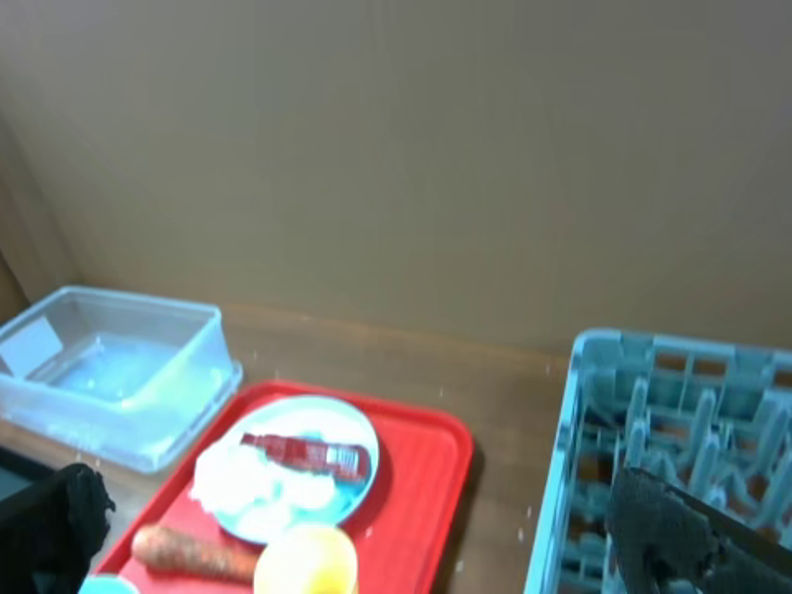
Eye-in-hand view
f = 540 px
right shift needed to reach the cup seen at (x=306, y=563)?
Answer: No
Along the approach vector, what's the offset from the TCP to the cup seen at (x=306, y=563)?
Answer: 22.6 cm from the fingertips.
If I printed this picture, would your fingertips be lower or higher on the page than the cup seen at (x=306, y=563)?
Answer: In the picture, the fingertips appear higher than the cup seen at (x=306, y=563).
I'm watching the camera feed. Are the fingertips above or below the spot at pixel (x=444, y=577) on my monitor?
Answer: The fingertips appear above the spot at pixel (x=444, y=577) in the picture.
